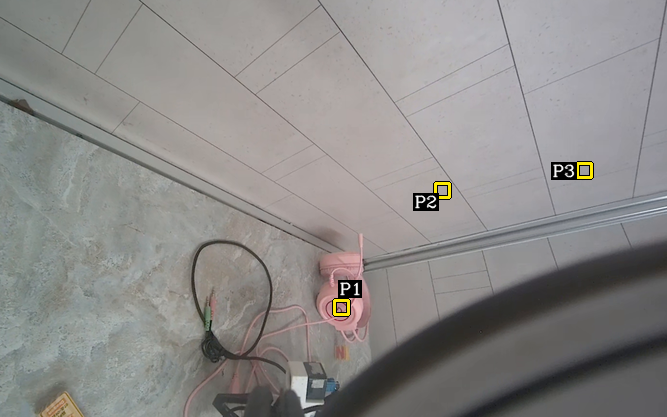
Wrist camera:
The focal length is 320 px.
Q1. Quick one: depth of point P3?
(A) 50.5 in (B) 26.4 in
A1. B

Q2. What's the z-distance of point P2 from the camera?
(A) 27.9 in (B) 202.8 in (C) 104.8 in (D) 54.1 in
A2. A

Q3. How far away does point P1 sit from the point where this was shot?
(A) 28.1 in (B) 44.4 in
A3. A

